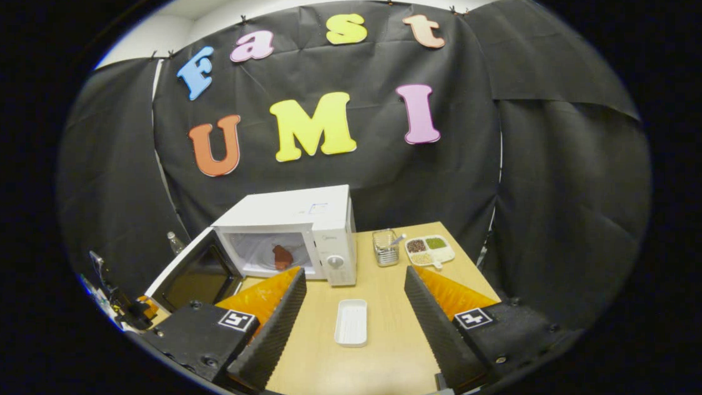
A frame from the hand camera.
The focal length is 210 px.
the food at 282,256 → the white tray at 351,322 length - 352 mm.
the food at 282,256 depth (from camera) - 641 mm.
nearer item, the point at 375,59 vs the white tray at 351,322 - The white tray at 351,322.
which farther the point at 210,253 vs the point at 508,224 - The point at 508,224.
shallower of the point at 408,156 and the point at 311,222 - The point at 311,222.
depth at the point at 406,187 - 911 mm.
3D dist the point at 508,224 to the point at 408,156 - 717 mm.
sensor-to-point at 263,176 distance - 869 mm.
